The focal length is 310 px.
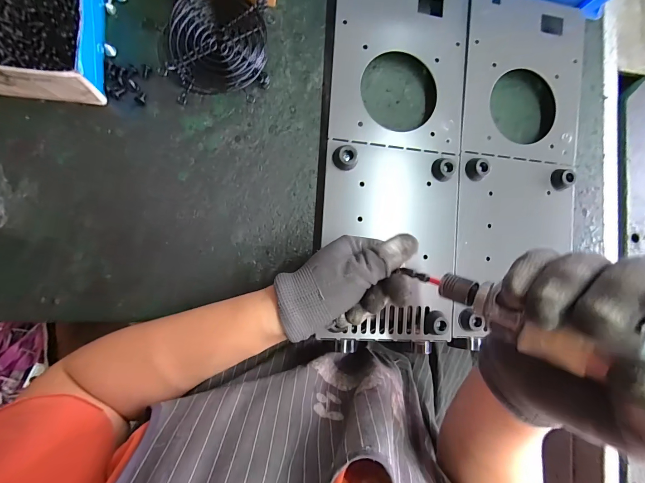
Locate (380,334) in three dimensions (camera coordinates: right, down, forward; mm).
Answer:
(61, 98, 322)

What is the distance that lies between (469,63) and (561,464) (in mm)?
550

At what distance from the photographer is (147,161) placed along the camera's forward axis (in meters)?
0.305

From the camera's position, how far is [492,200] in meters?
0.349

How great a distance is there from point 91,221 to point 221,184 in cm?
12.5

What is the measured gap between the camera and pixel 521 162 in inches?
14.03

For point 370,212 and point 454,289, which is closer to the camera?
point 454,289

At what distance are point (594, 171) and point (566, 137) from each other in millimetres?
70

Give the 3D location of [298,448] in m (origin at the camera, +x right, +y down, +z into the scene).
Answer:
(-0.018, 0.155, 0.230)

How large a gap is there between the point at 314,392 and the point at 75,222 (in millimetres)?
277

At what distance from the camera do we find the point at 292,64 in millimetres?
332

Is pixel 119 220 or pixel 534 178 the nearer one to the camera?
pixel 119 220

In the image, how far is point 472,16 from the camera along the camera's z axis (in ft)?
1.131

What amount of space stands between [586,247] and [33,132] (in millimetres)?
611

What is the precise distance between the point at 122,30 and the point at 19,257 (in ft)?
0.779

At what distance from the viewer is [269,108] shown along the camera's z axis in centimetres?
32.6

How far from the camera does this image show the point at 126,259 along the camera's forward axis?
0.979 ft

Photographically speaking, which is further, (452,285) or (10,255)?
(10,255)

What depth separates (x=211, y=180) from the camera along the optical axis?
0.314 metres

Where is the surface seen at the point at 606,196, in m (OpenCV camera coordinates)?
(0.366, -0.058, 0.395)

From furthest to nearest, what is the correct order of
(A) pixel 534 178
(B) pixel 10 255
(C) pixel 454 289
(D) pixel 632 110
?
1. (D) pixel 632 110
2. (A) pixel 534 178
3. (B) pixel 10 255
4. (C) pixel 454 289

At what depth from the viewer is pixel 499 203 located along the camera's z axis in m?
0.350

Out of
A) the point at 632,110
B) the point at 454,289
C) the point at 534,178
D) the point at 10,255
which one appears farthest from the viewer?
the point at 632,110
